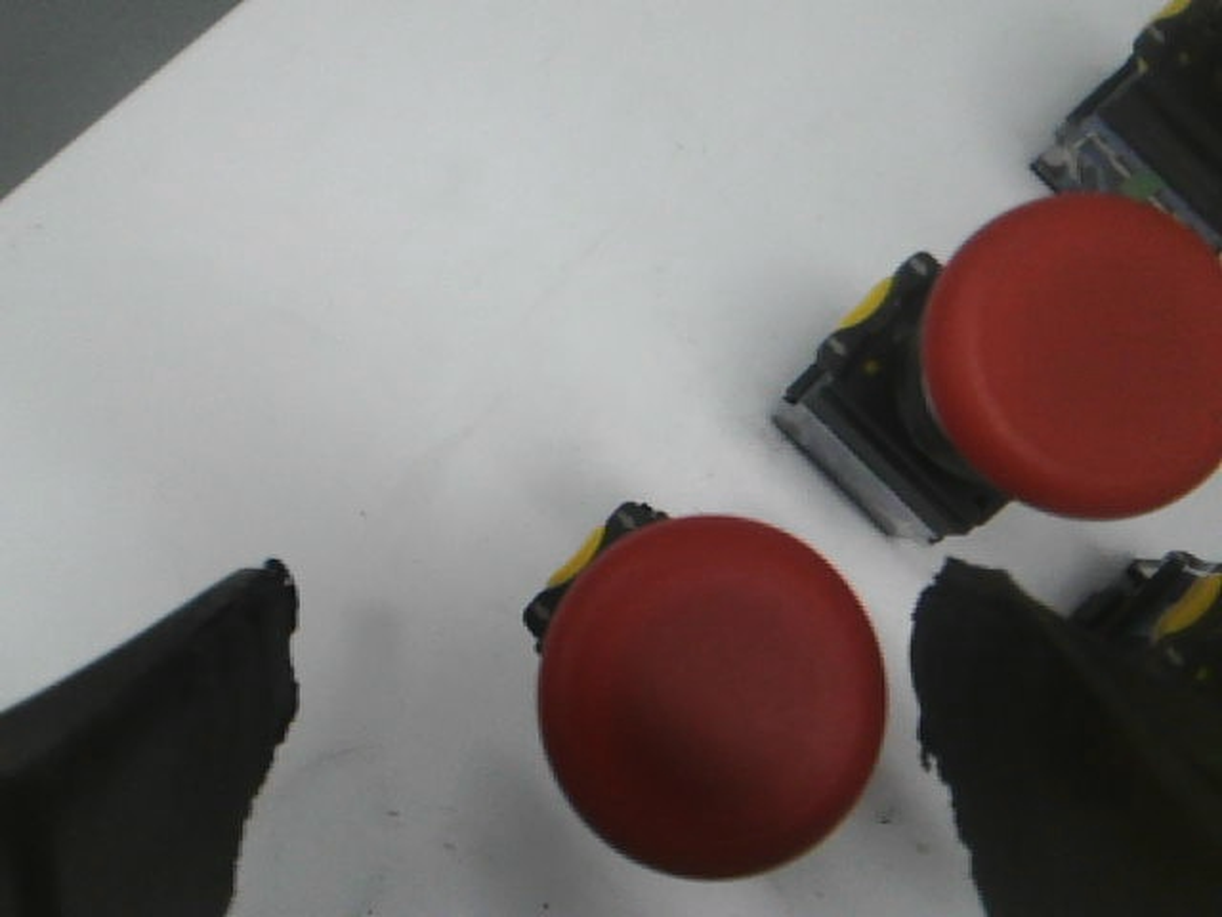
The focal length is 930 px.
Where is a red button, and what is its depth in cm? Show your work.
Location: (715, 692)
Edge pixels: (712, 518), (712, 875)
Size in pixels = 875 - 518 = 357 px
Physical size ~ 3.7 cm
Depth = focal length * physical size / size in pixels = 930 * 3.7 / 357 = 9.6 cm
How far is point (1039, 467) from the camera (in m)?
0.105
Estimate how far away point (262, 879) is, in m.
0.165
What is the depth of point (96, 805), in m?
0.070
